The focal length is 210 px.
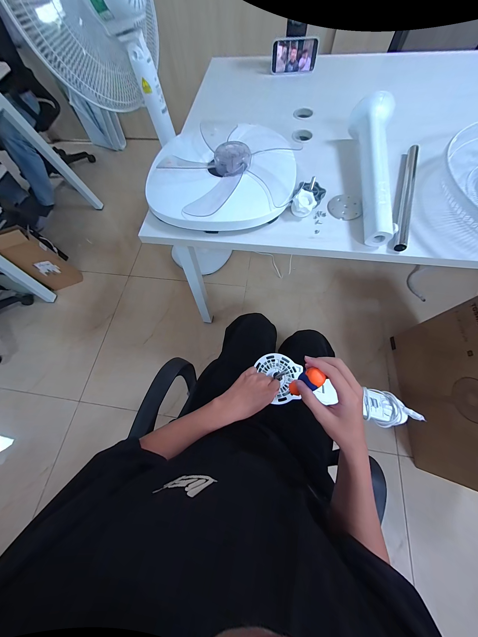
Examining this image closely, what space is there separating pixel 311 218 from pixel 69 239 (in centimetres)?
177.1

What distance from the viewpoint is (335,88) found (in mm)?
715

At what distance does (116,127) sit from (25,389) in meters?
2.03

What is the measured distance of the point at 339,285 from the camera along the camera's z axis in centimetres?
128.6

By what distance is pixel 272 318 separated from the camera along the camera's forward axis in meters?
1.19

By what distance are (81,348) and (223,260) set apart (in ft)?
3.39

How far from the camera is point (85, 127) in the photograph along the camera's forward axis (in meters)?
1.66

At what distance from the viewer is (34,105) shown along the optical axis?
1335mm

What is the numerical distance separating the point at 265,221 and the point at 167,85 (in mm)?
1771

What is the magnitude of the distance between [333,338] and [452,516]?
0.82 m

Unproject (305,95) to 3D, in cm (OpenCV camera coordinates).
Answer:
(22.6, -76.2, 70.8)

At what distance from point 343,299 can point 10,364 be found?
1951mm

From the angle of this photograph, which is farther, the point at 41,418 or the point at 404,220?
the point at 41,418

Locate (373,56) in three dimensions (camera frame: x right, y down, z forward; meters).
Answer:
(0.497, -0.965, 0.763)

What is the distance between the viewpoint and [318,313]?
120.6 cm

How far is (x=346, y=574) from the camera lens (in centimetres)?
23.4

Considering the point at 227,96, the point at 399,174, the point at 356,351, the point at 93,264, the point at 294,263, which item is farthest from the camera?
the point at 93,264

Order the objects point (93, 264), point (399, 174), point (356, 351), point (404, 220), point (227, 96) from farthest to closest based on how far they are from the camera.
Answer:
point (93, 264), point (356, 351), point (227, 96), point (399, 174), point (404, 220)

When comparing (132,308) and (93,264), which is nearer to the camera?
(132,308)

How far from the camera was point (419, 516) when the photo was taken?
877 mm

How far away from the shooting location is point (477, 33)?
2.974 ft

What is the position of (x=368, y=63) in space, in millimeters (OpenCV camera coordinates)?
(468, -918, 746)

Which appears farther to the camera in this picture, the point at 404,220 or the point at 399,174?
the point at 399,174
